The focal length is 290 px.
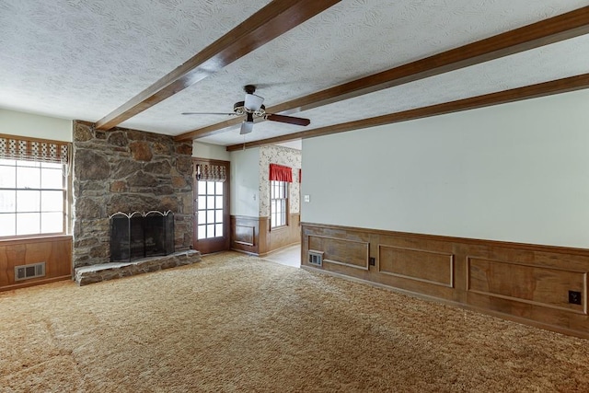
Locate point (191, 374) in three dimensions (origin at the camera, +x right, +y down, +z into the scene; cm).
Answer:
(-81, 139, 225)

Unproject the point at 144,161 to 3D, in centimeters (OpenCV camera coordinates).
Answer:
(-281, -66, 538)

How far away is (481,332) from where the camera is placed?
298 cm

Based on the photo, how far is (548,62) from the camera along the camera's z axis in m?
2.50

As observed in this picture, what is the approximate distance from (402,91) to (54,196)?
5414 millimetres

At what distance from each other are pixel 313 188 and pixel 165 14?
3.73 meters

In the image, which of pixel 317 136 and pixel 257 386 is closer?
pixel 257 386

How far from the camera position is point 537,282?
3148mm

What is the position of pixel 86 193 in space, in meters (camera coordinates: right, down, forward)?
(-3.40, -0.05, 4.71)

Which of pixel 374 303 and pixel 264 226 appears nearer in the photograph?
pixel 374 303

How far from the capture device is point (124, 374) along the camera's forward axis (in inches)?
88.4

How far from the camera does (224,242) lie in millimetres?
6887

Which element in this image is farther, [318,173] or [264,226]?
[264,226]

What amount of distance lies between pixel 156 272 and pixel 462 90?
5.27 meters

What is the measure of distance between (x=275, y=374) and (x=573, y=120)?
12.5 feet

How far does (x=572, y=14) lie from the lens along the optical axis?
1838 mm

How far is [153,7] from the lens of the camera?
1.81 m

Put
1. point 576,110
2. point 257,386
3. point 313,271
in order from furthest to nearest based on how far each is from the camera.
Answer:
point 313,271 → point 576,110 → point 257,386

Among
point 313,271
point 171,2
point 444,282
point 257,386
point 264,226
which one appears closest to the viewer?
point 171,2

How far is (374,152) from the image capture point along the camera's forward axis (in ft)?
14.7

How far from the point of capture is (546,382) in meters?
2.20

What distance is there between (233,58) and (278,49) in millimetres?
372

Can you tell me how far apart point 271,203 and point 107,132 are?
3487 millimetres
